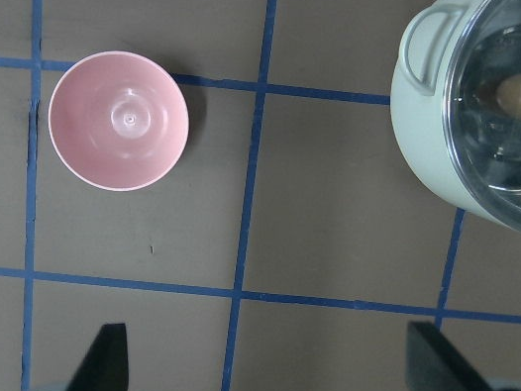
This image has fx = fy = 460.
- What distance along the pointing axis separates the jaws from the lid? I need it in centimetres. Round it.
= 29
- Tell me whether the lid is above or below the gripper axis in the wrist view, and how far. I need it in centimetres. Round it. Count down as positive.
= -8
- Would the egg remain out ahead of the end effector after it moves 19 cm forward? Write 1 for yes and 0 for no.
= 1
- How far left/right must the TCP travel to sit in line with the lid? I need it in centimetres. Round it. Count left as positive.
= -25
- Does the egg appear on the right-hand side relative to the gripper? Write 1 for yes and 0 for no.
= 1
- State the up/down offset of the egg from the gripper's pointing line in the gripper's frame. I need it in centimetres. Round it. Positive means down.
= -10
